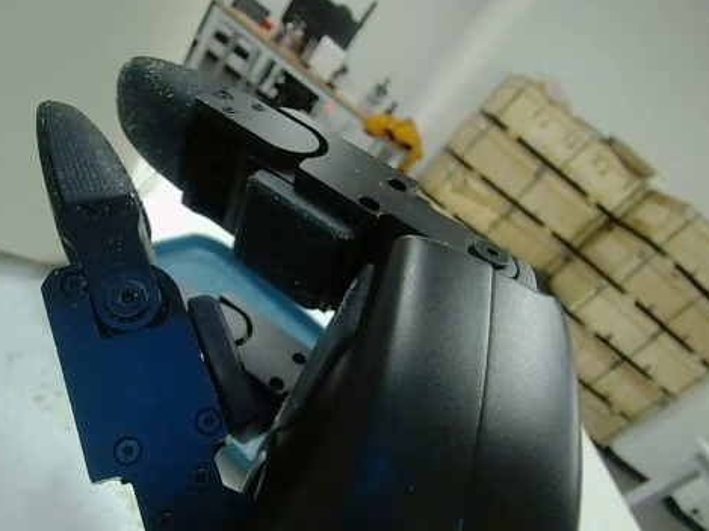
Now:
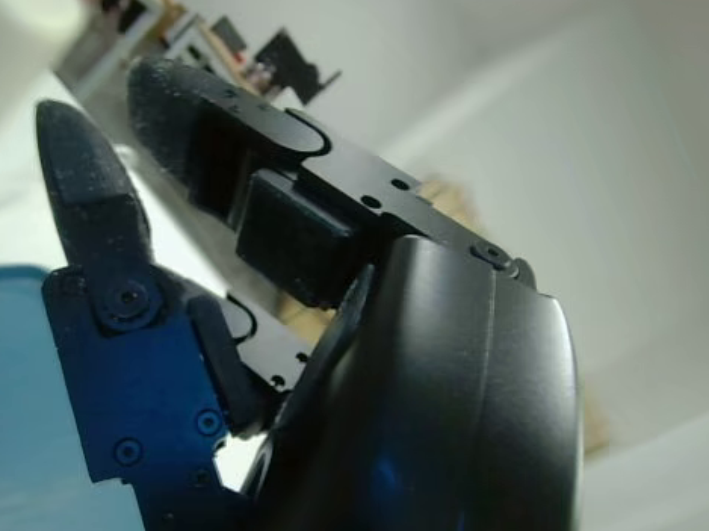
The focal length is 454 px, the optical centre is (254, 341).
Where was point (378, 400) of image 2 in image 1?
on the gripper
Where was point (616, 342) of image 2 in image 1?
out of view
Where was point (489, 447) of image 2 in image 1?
on the gripper
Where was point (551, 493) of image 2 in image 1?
on the gripper
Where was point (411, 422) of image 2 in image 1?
on the gripper
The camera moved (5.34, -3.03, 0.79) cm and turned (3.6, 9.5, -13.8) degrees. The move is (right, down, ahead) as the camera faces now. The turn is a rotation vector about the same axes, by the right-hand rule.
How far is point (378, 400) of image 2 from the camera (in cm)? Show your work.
Same point in image 1: it moves with the camera, so can't triangulate
Estimated depth ≈ 5.6 cm
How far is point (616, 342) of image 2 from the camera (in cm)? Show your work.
Same point in image 1: out of view, so can't triangulate
Estimated depth ≈ 286.7 cm
